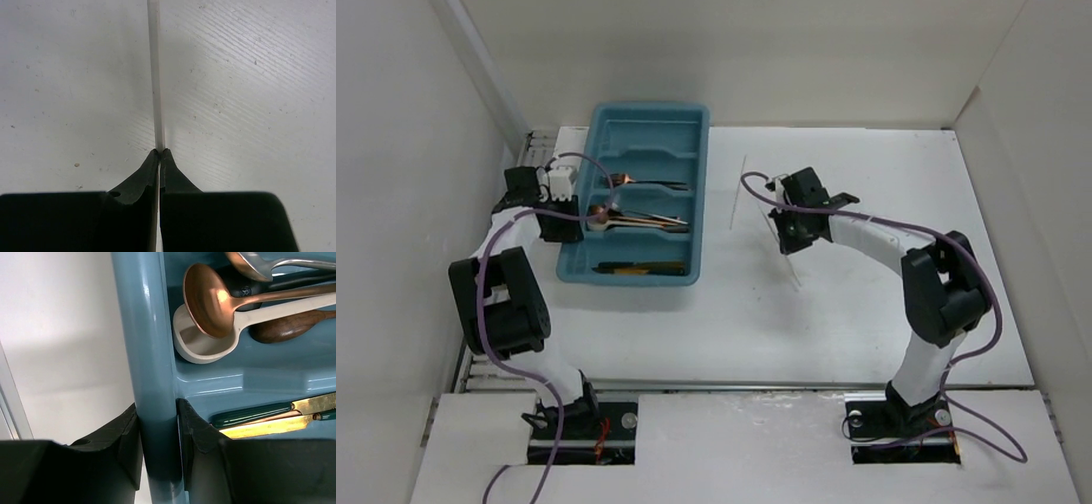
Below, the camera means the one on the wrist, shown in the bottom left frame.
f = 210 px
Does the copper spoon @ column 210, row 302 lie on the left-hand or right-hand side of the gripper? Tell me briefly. My answer: right.
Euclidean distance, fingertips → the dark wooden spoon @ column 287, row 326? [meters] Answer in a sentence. It measures 0.118 m.
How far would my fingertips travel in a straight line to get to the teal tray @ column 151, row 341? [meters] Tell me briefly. About 0.063 m straight-line.
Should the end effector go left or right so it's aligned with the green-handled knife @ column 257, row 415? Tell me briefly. Right, no doubt.
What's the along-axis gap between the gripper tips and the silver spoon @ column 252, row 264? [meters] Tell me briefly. Something like 0.068 m.
